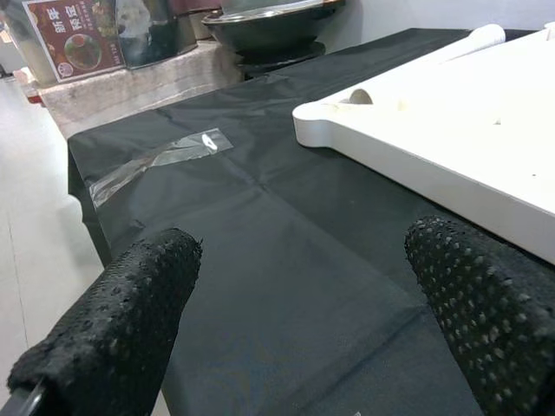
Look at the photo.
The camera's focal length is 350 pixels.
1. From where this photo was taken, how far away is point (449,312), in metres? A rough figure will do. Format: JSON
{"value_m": 0.08}
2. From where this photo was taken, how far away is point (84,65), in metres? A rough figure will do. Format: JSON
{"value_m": 0.93}
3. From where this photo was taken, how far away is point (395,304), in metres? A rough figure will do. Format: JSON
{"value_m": 0.20}
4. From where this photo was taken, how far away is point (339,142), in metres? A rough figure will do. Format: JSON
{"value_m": 0.36}
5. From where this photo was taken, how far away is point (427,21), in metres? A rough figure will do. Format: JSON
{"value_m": 0.82}
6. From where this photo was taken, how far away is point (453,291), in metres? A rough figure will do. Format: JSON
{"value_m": 0.08}
